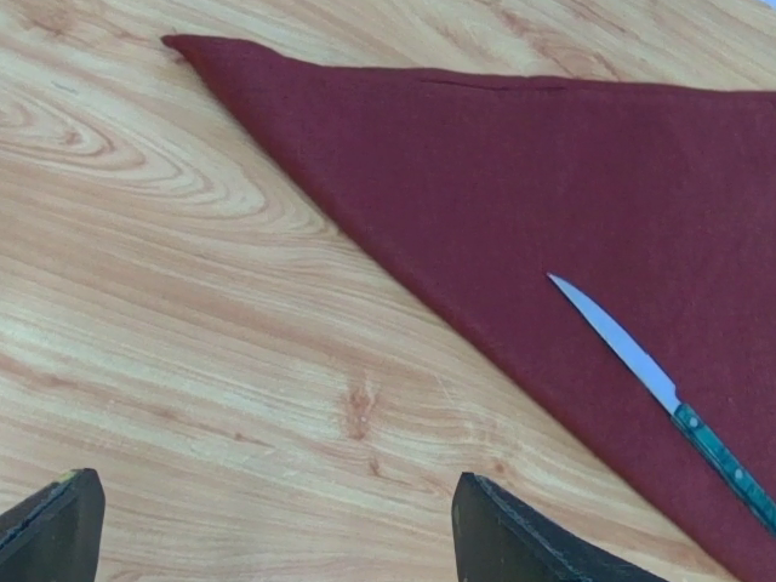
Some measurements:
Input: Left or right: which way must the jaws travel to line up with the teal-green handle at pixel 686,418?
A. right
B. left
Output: A.
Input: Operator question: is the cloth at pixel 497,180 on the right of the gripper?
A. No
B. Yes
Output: B.
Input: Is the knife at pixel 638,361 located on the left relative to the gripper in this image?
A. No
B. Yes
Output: A.
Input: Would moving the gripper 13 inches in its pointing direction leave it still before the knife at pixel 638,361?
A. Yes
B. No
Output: B.
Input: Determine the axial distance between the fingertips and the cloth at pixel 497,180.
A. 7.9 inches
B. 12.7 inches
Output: B.
